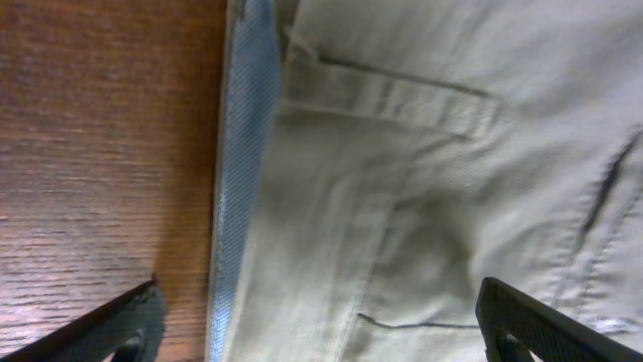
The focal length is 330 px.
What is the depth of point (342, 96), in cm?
9.3
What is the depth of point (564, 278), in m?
0.134
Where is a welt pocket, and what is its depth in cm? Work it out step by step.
Position in the image: (329, 85)
Endpoints: (385, 120), (394, 74)
Size in pixels = √((394 − 385)² + (120 − 74)²) = 47 px
Real size ≈ 1.3 cm
Depth = focal length × real size ÷ size in pixels = 330 × 1.3 ÷ 47 = 9.1 cm
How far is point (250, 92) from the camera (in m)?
0.087
